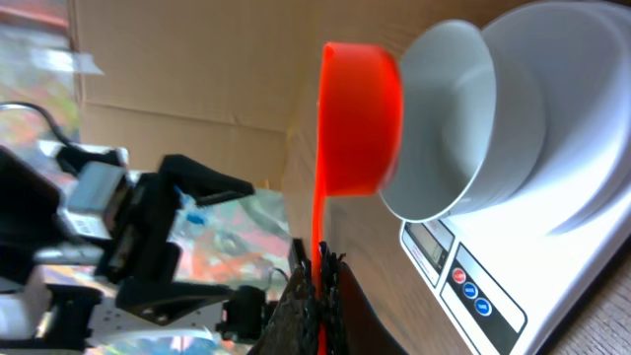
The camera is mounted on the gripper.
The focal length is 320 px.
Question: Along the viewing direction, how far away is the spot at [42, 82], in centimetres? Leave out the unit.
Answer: 82.9

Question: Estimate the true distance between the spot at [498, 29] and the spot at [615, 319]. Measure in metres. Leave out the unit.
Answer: 0.173

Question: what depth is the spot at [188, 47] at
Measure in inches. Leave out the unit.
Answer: 33.6

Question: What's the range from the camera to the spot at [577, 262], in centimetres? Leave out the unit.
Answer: 15.8

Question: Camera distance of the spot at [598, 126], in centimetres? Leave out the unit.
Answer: 14.2

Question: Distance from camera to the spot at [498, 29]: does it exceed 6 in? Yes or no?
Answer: Yes.

